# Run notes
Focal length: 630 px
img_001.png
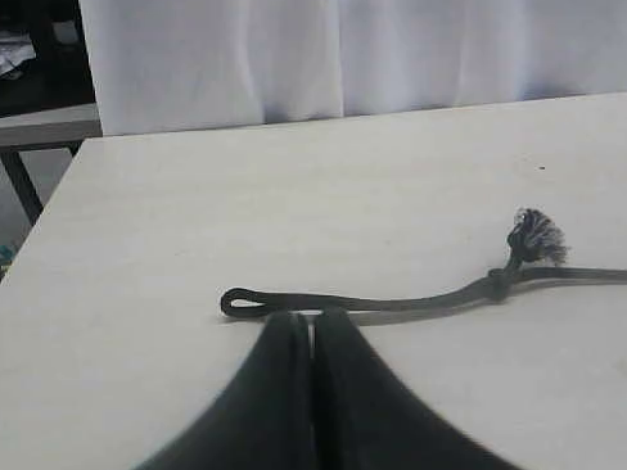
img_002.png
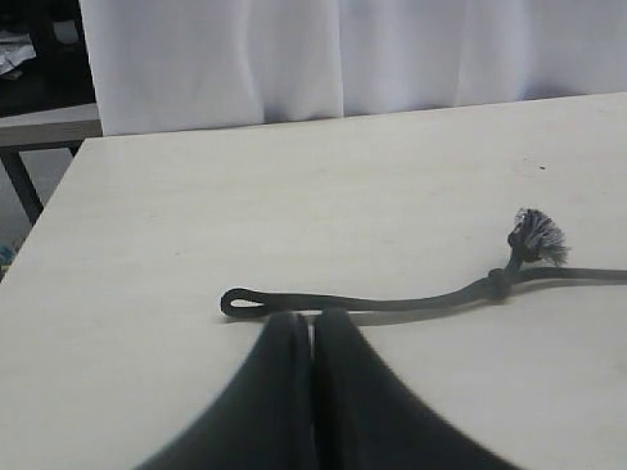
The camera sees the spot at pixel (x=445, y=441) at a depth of 3.0 in.
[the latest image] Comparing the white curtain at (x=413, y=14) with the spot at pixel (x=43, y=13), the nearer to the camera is the white curtain at (x=413, y=14).
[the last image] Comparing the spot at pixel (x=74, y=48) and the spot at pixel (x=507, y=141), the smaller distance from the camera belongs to the spot at pixel (x=507, y=141).
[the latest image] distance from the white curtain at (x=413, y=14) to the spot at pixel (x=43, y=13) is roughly 18.6 in
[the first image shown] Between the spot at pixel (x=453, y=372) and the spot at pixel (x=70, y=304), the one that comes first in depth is the spot at pixel (x=453, y=372).
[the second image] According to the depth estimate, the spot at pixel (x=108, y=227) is 21.0 in from the camera.
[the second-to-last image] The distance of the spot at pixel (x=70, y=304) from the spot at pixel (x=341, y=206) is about 8.9 in.
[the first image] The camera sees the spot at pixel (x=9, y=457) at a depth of 13.5 in.
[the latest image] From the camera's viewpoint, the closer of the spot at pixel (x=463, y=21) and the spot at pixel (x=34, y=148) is the spot at pixel (x=463, y=21).
